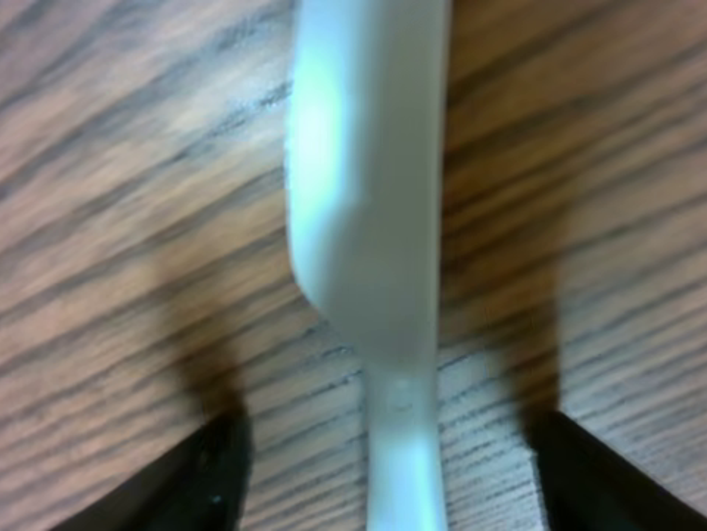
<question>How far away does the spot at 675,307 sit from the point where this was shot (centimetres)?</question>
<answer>8.0 centimetres</answer>
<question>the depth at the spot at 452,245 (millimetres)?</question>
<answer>77 millimetres</answer>
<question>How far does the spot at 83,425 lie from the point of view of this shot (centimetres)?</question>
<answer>9.8 centimetres</answer>
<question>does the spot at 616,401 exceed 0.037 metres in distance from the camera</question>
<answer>yes</answer>
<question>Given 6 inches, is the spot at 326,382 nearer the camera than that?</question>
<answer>yes</answer>
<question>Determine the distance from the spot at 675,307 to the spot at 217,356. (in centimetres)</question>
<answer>8.2 centimetres</answer>
